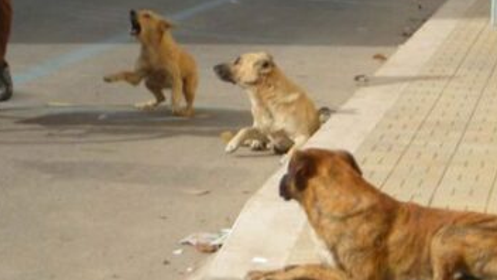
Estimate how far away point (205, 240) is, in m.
8.16
